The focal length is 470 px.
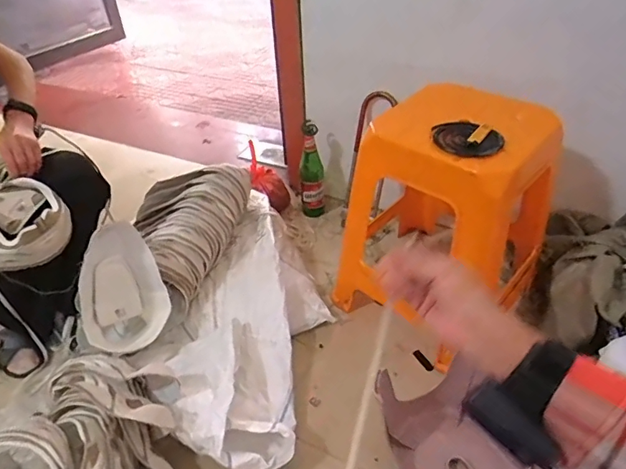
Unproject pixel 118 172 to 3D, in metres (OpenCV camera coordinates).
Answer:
(-0.670, -0.214, 1.606)

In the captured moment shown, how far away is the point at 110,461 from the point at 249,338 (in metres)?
0.36

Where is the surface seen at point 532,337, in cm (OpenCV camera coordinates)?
(18.1, 8.5, 38.9)

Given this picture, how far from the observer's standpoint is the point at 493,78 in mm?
1370

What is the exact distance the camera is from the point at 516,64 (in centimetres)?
122.2

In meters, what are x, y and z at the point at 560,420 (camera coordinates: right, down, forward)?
(0.192, 0.144, 0.366)

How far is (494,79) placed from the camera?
137.6 cm

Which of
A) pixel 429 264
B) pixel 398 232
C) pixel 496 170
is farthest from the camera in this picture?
pixel 398 232

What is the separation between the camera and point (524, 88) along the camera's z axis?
1321mm

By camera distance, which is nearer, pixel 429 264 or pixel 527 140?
pixel 429 264

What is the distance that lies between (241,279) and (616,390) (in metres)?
0.86

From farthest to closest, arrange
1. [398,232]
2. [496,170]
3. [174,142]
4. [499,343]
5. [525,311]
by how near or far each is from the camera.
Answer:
[174,142], [398,232], [525,311], [496,170], [499,343]

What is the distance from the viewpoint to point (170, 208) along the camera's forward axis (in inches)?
44.60

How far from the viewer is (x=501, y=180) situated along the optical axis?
2.628 feet

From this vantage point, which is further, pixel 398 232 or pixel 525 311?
pixel 398 232

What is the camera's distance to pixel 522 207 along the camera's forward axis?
1097mm

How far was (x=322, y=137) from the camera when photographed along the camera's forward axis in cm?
143.4

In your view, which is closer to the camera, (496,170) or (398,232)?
(496,170)

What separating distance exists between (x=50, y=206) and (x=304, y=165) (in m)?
0.70

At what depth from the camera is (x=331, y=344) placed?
1080 mm

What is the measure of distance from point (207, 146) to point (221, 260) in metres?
0.95

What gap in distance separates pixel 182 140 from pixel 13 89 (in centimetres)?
102.8

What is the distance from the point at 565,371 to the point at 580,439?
0.05 meters
